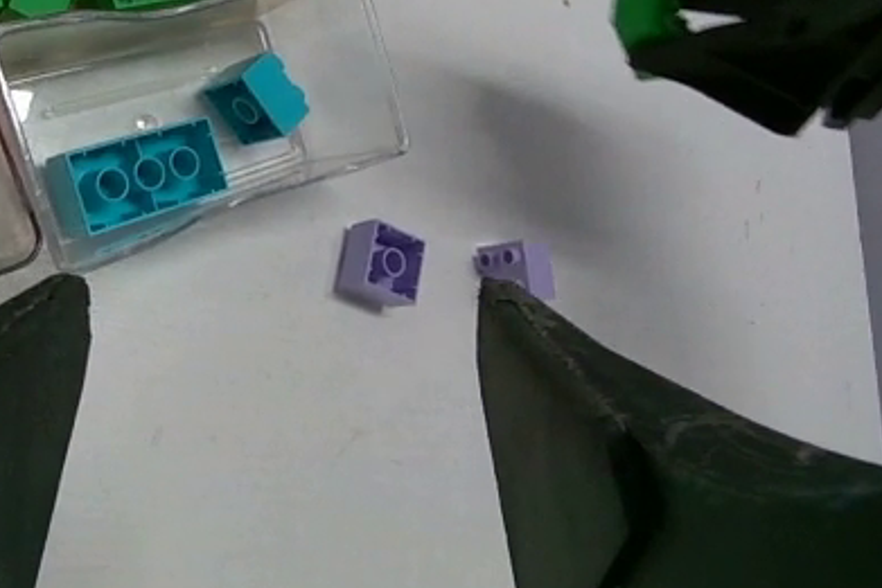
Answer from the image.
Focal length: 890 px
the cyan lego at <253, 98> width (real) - 1.3 in
